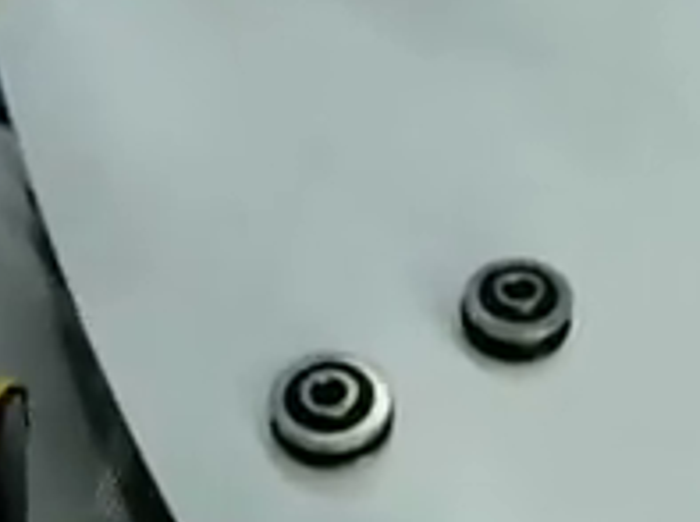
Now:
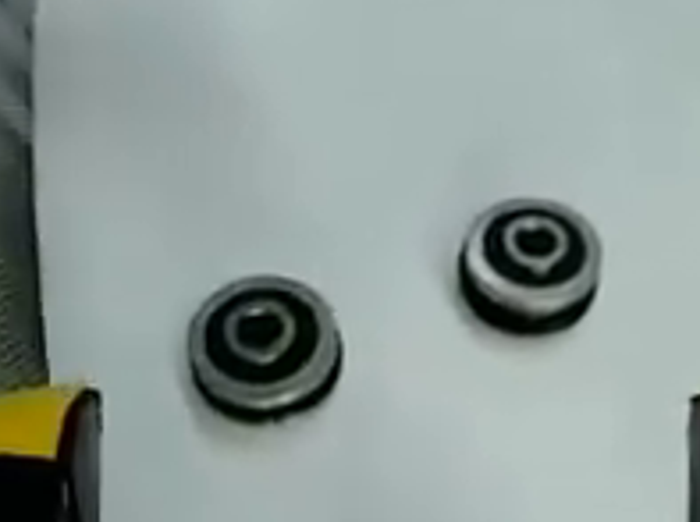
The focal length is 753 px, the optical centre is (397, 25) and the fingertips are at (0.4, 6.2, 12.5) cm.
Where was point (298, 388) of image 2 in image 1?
[365, 434]
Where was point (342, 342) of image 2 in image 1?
[391, 393]
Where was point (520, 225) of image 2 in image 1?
[505, 279]
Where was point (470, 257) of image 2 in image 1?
[471, 309]
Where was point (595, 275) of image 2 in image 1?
[568, 308]
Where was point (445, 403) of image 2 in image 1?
[477, 430]
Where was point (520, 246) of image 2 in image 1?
[508, 295]
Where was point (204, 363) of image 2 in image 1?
[285, 423]
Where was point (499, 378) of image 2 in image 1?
[514, 403]
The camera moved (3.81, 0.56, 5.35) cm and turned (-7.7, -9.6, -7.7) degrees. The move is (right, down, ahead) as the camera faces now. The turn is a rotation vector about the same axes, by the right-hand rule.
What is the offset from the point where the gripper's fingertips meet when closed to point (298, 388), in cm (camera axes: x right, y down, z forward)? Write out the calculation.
Match in image 1: (365, 434)
Lens distortion: significant, but it mostly cancels in the depth
Corrected for the turn = (365, 434) rotated by (7.7, 9.6, 7.7) degrees = (445, 313)
Parallax in x = 445 − 298 = 147 px
Pixels from centre = 445 − 397 = 48 px
Depth = (focal length × move right − pixels from centre × move ahead) / parallax = (753 × 3.81 − 48 × 5.35) / 147 = (2868.93 − 256.8) / 147 = 2612.13 / 147 = 17.8 cm
Right of the camera ≈ -2.6 cm
Down from the camera ≈ 9.4 cm
Offset = (right, down, depth) − fingertips = (-2.6, 9.4, 17.8) − (0.4, 6.2, 12.5) = (-3.0, 3.2, 5.3) cm
Between the fingers? no
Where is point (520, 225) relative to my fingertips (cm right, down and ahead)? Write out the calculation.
Match in image 1: (505, 279)
Lens distortion: small
Corrected for the turn = (505, 279) rotated by (7.7, 9.6, 7.7) degrees = (603, 198)
Parallax in x = 603 − 520 = 83 px
Pixels from centre = 603 − 397 = 206 px
Depth = (focal length × move right − pixels from centre × move ahead) / parallax = (753 × 3.81 − 206 × 5.35) / 83 = (2868.93 − 1102.1) / 83 = 1766.83 / 83 = 21.3 cm
Right of the camera ≈ 3.6 cm
Down from the camera ≈ 5.9 cm
Offset = (right, down, depth) − fingertips = (3.6, 5.9, 21.3) − (0.4, 6.2, 12.5) = (3.2, -0.3, 8.8) cm
Between the fingers? no
